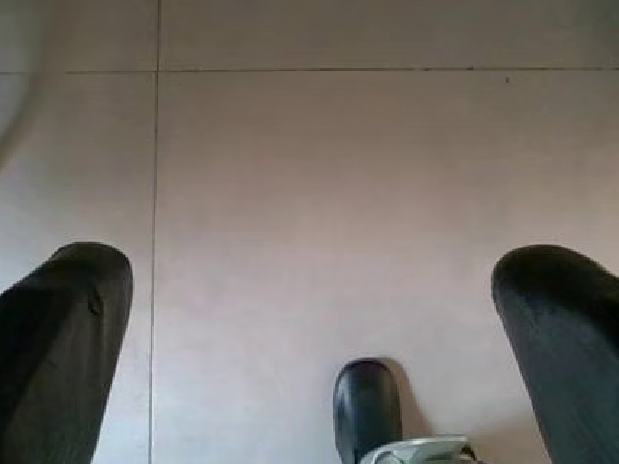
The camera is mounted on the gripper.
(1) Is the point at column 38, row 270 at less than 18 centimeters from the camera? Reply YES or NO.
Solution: YES.
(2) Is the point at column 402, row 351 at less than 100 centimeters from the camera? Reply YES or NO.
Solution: YES.
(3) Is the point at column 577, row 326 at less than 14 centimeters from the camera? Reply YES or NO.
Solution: YES.
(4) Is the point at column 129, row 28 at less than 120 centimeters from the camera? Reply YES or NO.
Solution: YES.
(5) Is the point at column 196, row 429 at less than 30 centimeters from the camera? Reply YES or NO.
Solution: NO.
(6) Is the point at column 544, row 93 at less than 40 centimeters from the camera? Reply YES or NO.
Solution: NO.
